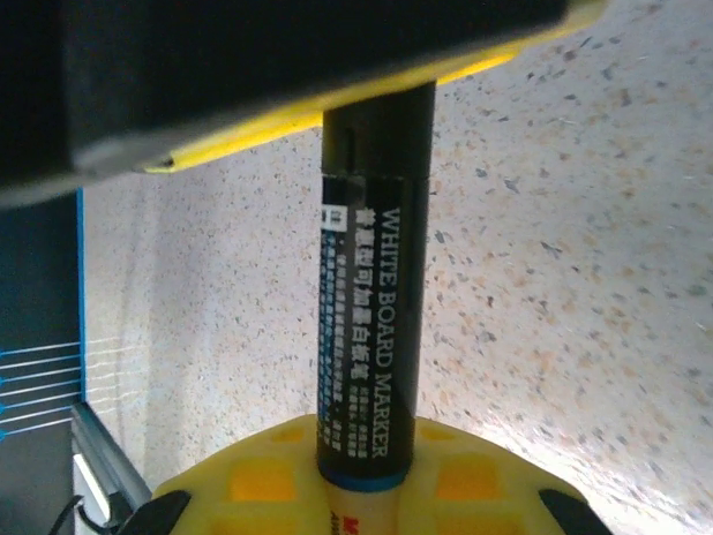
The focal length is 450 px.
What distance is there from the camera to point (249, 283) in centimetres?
26.2

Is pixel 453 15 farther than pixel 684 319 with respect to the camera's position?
No

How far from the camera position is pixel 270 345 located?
0.247 m

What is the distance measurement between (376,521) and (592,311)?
3.49 inches

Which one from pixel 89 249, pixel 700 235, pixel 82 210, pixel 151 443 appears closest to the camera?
pixel 700 235

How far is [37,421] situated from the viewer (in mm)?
612

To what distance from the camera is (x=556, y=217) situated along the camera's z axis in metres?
0.131

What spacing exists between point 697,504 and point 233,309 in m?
0.234

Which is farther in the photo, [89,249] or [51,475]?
[51,475]

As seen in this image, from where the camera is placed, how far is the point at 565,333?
131 mm

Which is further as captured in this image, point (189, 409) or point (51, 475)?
point (51, 475)

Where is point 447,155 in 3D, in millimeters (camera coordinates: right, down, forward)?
(32, -39, 158)

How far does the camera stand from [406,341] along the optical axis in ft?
0.219

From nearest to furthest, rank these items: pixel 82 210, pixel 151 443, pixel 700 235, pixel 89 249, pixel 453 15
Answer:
1. pixel 453 15
2. pixel 700 235
3. pixel 151 443
4. pixel 89 249
5. pixel 82 210

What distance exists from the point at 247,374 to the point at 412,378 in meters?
0.216

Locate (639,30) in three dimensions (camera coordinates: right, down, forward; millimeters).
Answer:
(72, -60, 114)

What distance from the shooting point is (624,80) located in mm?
117

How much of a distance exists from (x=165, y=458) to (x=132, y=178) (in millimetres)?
249

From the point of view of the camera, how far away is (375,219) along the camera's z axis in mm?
62

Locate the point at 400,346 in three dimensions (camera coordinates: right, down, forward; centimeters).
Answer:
(0.6, 1.2, 6.6)

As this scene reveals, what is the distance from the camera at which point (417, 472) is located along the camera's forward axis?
2.65 inches

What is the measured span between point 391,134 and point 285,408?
0.207m

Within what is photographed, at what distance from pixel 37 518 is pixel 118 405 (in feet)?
1.072
